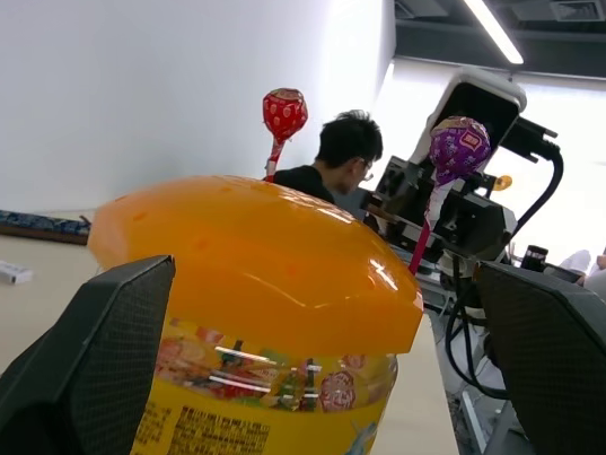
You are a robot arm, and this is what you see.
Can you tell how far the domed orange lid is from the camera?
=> The domed orange lid appears at a camera distance of 14.1 cm.
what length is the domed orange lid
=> The longest visible dimension of the domed orange lid is 13.2 cm.
